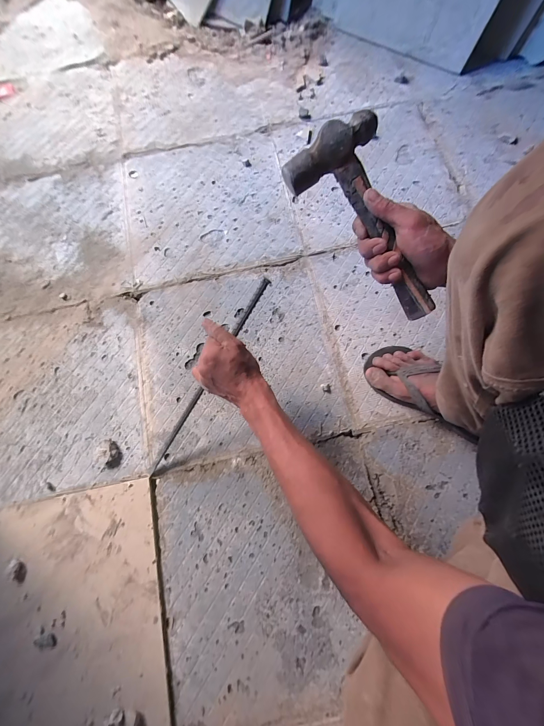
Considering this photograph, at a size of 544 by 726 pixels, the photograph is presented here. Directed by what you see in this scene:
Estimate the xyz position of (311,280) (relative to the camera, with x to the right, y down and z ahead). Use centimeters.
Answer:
(8.7, -18.2, 61.3)

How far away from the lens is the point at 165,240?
0.645 m

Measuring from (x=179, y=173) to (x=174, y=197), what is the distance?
0.238 ft

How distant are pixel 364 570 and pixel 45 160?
1.068 meters

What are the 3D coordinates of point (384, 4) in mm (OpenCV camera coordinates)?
(295, -941, 728)

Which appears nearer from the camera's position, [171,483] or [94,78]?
[171,483]

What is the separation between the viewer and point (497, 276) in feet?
0.546

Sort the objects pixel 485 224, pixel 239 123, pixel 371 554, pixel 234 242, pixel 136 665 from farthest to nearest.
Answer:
pixel 239 123
pixel 234 242
pixel 136 665
pixel 371 554
pixel 485 224

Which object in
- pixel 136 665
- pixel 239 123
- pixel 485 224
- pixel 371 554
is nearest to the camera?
pixel 485 224

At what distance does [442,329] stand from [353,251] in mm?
253

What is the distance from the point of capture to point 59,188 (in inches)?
27.31

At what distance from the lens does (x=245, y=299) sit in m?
0.605

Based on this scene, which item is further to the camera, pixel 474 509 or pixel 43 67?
pixel 43 67

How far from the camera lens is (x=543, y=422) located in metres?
0.182

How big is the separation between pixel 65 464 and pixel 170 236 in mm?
527

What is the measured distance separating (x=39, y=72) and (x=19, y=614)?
4.255ft

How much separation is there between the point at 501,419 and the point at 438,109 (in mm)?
891

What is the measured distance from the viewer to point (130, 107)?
76.2cm

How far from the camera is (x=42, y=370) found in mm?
574

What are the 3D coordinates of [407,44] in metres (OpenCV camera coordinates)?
(0.341, -0.803, 0.699)

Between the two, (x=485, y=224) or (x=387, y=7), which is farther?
(x=387, y=7)

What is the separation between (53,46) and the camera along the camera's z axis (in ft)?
2.662

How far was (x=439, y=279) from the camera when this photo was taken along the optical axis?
0.343 metres
